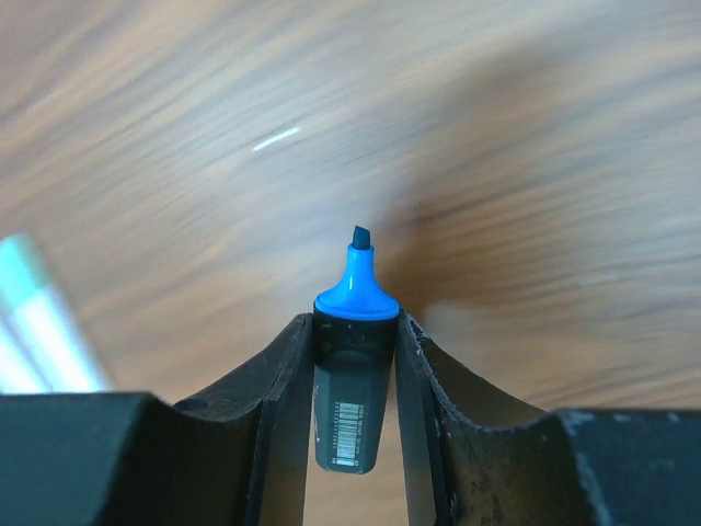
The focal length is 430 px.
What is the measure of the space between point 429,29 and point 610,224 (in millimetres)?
80

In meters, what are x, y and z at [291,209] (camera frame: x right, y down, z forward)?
(-0.025, -0.023, 0.163)

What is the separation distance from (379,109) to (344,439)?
11.8 centimetres

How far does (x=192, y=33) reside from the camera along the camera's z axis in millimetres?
147

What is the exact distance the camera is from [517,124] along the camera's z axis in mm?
128

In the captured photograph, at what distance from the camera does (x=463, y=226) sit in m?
0.146

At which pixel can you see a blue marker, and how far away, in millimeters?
[353, 367], 141 millimeters

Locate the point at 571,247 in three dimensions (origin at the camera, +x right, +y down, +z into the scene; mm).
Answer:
(68, -7, 138)

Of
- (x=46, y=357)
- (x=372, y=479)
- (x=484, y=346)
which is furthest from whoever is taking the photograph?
(x=46, y=357)

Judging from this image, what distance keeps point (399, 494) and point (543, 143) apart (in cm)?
17.1

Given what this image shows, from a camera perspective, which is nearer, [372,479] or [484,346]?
[484,346]

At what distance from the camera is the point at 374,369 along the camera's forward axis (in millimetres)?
142

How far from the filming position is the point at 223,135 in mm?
159

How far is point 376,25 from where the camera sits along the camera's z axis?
129 millimetres

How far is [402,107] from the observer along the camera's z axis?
0.136 metres

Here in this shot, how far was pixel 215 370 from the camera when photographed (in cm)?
21.2

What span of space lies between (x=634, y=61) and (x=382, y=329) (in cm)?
10.2

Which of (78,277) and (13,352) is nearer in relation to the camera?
(78,277)
